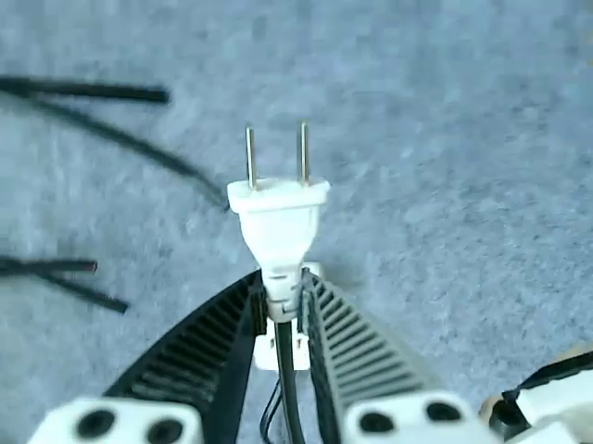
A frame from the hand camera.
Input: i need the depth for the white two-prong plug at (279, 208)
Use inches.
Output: Approximately 4.2 inches
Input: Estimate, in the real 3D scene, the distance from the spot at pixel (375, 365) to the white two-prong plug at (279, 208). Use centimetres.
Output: Approximately 4.4 centimetres
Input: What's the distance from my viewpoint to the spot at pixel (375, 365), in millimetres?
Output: Approximately 90 millimetres
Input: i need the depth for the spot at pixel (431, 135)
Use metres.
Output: Approximately 0.165 metres
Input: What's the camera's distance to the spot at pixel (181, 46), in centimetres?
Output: Approximately 15.0 centimetres
